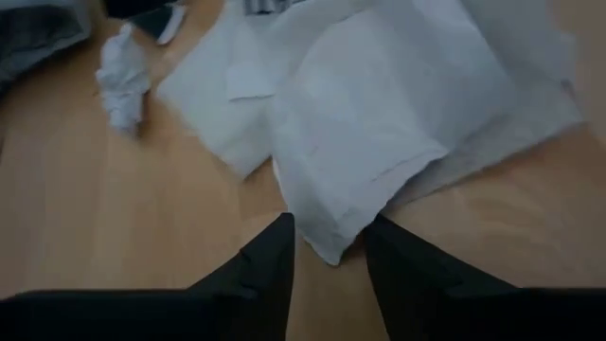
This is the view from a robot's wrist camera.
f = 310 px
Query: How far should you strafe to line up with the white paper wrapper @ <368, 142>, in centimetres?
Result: right by 1.3 cm
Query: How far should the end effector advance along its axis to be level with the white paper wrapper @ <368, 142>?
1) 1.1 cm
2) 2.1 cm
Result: 1
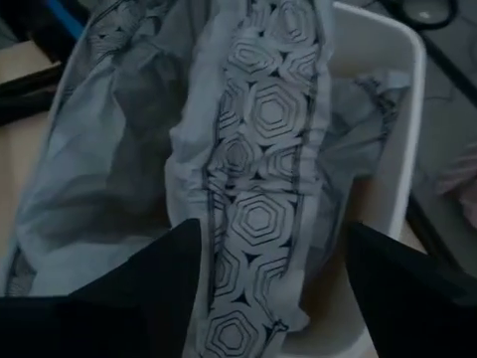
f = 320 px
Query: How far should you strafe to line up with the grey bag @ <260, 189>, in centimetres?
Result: left by 0.2 cm
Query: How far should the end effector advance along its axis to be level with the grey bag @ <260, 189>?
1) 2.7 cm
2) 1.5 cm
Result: 2
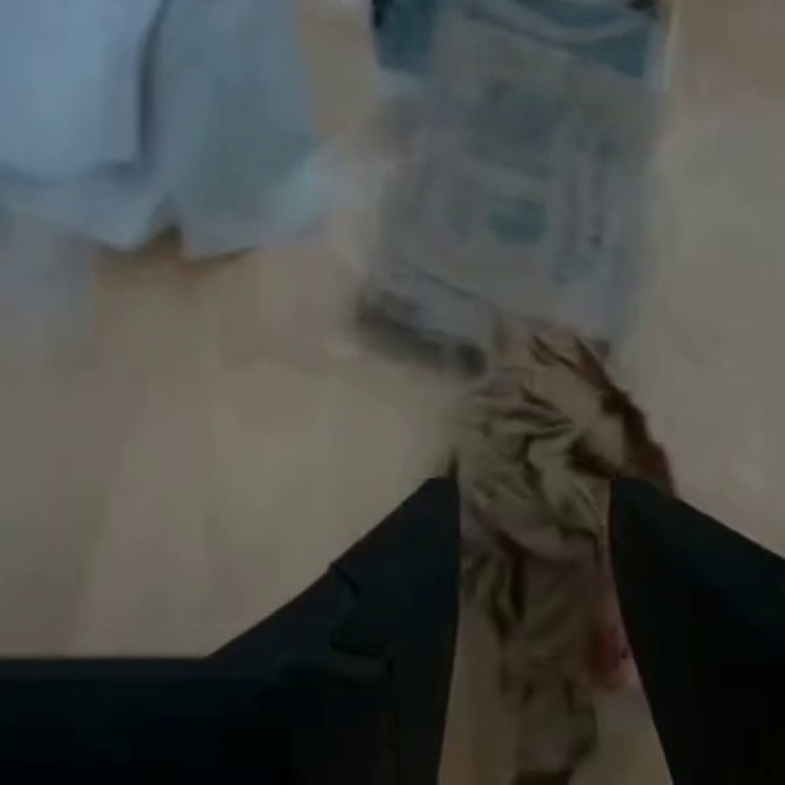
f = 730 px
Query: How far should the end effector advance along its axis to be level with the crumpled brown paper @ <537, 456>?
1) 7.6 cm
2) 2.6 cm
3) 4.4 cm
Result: 2
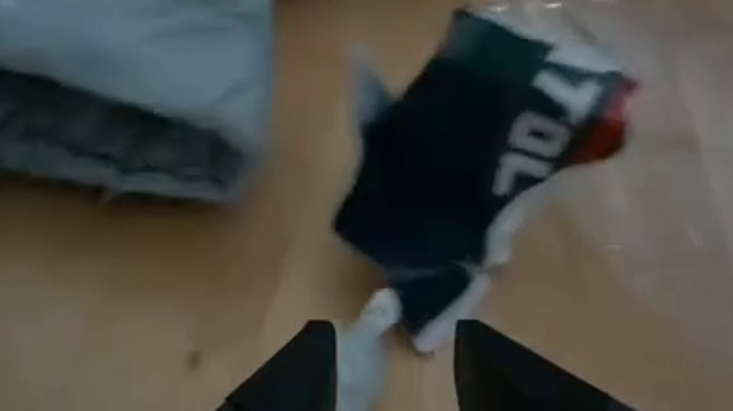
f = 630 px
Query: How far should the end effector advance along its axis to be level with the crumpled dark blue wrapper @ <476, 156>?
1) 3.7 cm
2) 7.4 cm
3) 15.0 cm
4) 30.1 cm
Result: 2
